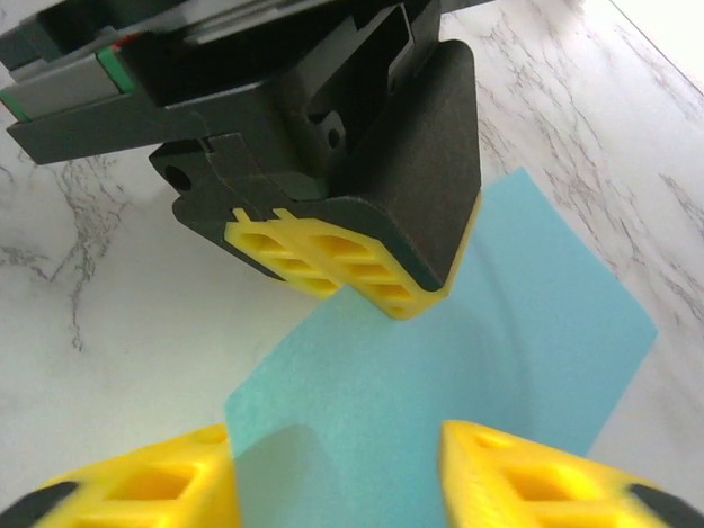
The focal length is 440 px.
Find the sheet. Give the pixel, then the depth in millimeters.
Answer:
(464,356), 154 millimeters

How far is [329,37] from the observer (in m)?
0.063

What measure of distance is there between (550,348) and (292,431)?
0.108 m

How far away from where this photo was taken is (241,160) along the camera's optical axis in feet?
0.220

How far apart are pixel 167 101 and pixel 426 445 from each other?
0.378 ft

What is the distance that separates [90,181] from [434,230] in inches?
4.26

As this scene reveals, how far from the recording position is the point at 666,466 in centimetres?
16.7

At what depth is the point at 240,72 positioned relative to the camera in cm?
7.4

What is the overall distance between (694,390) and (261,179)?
219 millimetres

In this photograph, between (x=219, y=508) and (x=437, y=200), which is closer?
(x=219, y=508)

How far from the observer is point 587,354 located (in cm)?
17.8

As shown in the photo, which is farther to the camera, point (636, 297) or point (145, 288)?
point (636, 297)

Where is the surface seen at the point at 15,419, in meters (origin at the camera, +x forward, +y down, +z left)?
(0.100, 0.035, 0.077)

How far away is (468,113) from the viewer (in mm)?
100

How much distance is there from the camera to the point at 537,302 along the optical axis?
0.594ft

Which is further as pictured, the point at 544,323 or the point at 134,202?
the point at 544,323

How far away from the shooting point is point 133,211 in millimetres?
135

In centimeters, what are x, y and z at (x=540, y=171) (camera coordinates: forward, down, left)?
(23.0, -4.8, -9.8)
